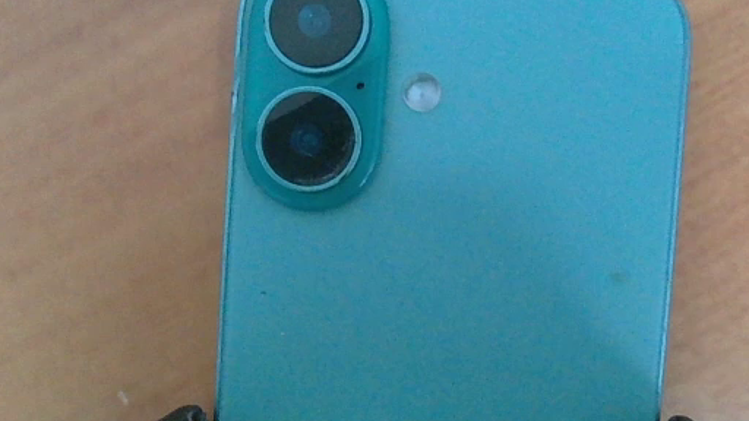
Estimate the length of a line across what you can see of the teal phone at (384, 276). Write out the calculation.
Physical span ≈ 7.1 cm
Endpoints: (223, 266), (668, 295)
Apparent span = sqrt((668 - 223)^2 + (295 - 266)^2) = 446 px
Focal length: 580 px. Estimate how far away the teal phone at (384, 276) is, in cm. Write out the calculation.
Depth = focal length * physical span / apparent span = 580 * 7.1 / 446 = 9.2 cm
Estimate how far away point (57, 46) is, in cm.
9.7
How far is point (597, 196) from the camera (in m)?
0.090
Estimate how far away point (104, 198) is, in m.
0.098
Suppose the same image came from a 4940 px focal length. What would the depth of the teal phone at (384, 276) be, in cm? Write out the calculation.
Depth = focal length * physical span / apparent span = 4940 * 7.1 / 446 = 78.6 cm
